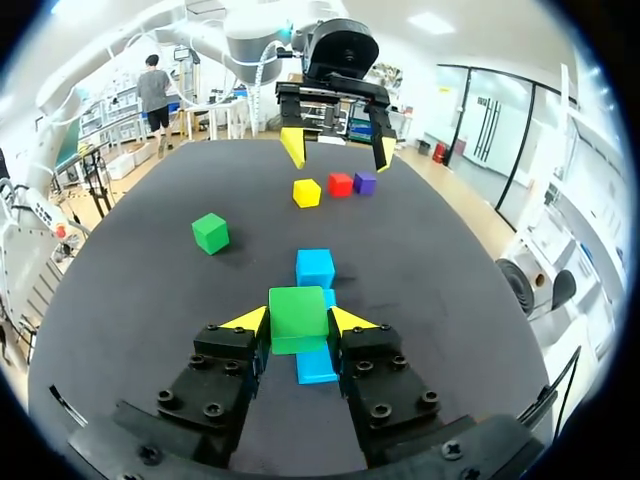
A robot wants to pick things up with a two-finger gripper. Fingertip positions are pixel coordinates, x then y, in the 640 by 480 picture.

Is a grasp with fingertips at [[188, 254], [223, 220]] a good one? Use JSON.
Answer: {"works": true}

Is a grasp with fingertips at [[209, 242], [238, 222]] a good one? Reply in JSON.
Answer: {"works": false, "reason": "finger_hits_object"}

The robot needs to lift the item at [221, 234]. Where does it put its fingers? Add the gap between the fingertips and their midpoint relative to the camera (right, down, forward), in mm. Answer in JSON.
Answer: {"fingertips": [[190, 243], [233, 238]], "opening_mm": 52, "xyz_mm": [-107, 10, 223]}

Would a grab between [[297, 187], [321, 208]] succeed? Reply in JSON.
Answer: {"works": true}

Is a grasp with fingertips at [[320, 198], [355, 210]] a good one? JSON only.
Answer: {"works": false, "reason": "finger_hits_object"}

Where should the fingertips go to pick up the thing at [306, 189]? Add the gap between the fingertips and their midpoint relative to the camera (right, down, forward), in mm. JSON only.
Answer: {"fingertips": [[290, 199], [321, 195]], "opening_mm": 52, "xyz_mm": [-1, -53, 317]}

